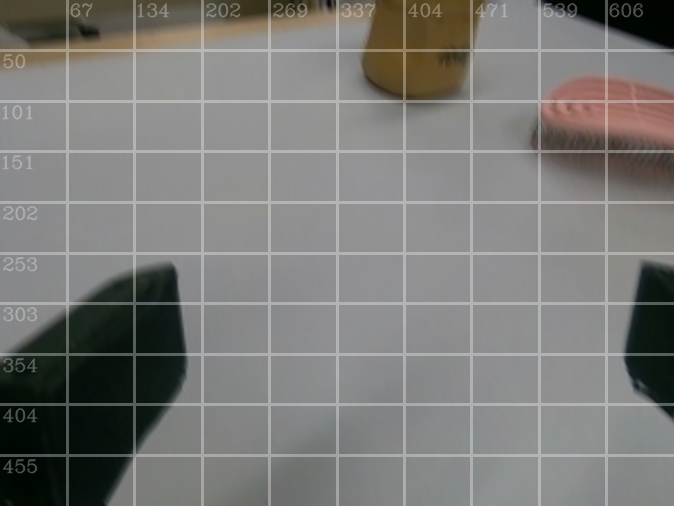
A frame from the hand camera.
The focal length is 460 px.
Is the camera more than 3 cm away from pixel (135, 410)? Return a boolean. true
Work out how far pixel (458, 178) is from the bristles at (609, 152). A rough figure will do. 13 cm
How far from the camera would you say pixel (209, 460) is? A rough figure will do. 14 cm
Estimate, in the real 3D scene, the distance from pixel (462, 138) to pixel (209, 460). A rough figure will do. 25 cm
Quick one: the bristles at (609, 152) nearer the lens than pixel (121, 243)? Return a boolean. false
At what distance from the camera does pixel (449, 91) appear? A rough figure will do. 35 cm
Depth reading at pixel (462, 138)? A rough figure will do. 30 cm
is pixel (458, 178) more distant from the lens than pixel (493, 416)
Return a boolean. true
